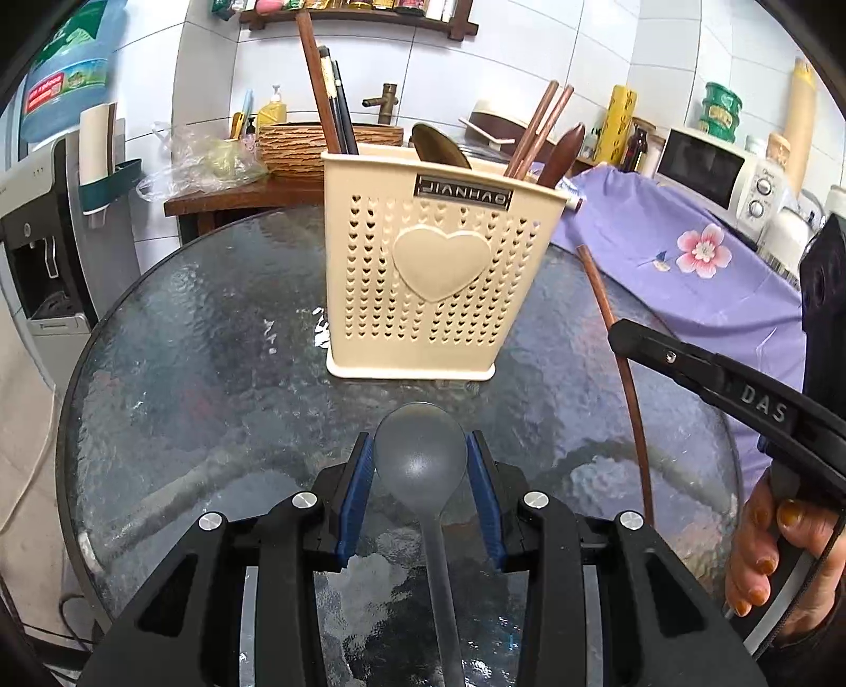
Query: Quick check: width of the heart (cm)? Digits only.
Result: 5
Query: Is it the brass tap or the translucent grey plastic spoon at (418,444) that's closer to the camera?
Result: translucent grey plastic spoon
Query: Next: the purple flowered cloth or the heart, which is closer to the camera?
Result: heart
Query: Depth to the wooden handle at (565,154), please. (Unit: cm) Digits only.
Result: 16
